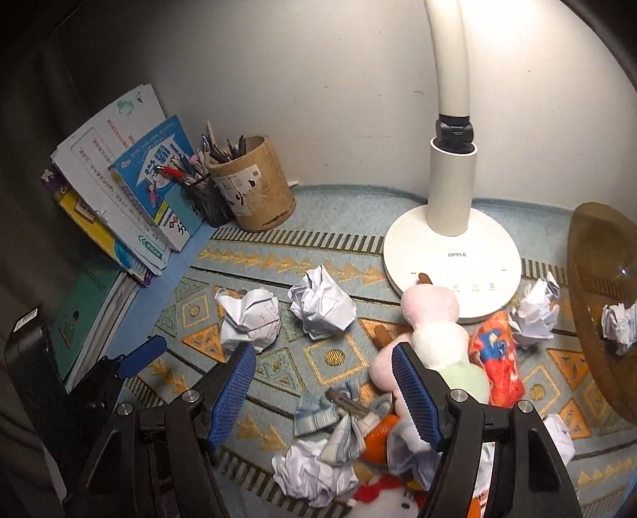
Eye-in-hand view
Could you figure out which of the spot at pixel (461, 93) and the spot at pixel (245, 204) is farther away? the spot at pixel (245, 204)
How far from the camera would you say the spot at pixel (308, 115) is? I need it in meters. 0.263 m
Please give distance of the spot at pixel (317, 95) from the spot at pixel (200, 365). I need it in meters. 0.350 m
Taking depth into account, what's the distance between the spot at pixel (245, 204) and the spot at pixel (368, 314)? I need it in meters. 0.216 m
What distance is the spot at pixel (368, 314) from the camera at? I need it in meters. 0.235 m
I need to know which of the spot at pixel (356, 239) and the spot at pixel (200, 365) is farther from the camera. the spot at pixel (356, 239)
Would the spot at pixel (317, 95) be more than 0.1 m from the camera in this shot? yes
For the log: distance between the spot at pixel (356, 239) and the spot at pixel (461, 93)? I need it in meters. 0.206 m
